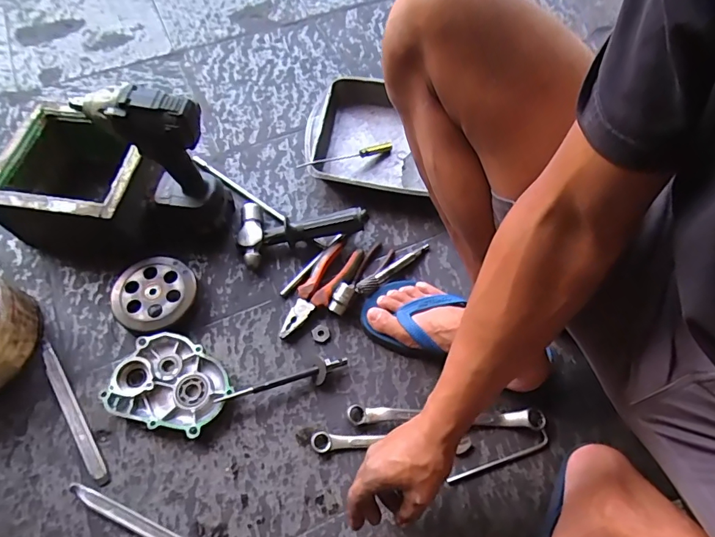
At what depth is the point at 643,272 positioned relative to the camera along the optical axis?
1.289ft

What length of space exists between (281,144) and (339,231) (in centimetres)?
22.9

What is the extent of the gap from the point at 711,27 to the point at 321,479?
55.1 centimetres

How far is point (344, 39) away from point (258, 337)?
2.119 ft

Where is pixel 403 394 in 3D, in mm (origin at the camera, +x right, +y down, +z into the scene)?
(61, 170, 611)

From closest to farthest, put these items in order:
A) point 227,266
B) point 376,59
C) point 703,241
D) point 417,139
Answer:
point 703,241 < point 417,139 < point 227,266 < point 376,59

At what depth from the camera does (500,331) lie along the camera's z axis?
15.22 inches

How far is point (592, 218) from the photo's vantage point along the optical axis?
1.083 ft

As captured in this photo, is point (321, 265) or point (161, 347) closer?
point (161, 347)

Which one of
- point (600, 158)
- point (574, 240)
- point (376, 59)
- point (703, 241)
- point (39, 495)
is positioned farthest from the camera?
point (376, 59)

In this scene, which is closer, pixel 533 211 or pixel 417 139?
pixel 533 211

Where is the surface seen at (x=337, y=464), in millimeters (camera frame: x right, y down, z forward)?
(-25, 244, 567)

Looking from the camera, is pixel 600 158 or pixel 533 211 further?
pixel 533 211

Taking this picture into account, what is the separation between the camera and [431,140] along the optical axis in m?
0.419

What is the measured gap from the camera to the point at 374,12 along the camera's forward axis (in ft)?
3.183

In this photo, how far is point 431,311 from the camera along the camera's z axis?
61.2 centimetres

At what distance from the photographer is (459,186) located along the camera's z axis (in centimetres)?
43.0

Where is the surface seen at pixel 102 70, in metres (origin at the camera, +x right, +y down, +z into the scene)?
(-0.500, -0.389, 0.891)

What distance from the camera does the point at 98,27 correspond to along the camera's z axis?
95.7 centimetres

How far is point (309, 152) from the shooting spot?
747mm

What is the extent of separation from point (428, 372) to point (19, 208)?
59.8 centimetres

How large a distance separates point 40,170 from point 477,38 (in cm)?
69.1

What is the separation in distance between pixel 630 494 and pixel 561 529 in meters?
0.081
